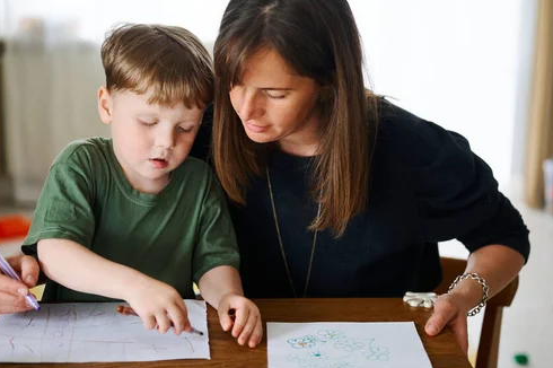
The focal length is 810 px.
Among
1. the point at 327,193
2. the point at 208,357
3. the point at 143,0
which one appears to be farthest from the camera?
the point at 143,0

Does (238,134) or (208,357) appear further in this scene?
(238,134)

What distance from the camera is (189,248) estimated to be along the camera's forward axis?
127cm

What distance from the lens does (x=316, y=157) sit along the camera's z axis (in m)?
1.35

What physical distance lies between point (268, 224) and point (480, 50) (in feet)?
9.66

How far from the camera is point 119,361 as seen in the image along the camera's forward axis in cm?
101

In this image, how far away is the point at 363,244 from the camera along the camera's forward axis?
139 centimetres

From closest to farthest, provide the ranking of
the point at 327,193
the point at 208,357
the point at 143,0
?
the point at 208,357 → the point at 327,193 → the point at 143,0

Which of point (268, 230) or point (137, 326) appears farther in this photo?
point (268, 230)

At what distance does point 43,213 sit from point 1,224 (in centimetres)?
253

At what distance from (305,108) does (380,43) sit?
2.90m

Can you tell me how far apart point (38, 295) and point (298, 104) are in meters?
1.62

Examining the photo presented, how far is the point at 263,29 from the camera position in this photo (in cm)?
116

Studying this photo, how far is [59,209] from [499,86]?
3.34m

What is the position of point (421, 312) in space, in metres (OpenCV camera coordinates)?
(0.21, 0.19, 1.20)

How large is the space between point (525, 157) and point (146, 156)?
10.9 ft

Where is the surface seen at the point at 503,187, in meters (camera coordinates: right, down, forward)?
(1.20, 0.02, 4.27)

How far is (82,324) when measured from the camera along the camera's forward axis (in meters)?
1.11

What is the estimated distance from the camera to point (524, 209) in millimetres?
4116

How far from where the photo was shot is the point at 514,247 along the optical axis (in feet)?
4.65

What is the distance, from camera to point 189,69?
1198mm

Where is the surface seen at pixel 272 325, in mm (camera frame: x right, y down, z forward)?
(-6, 199, 1133)

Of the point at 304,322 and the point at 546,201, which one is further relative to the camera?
the point at 546,201
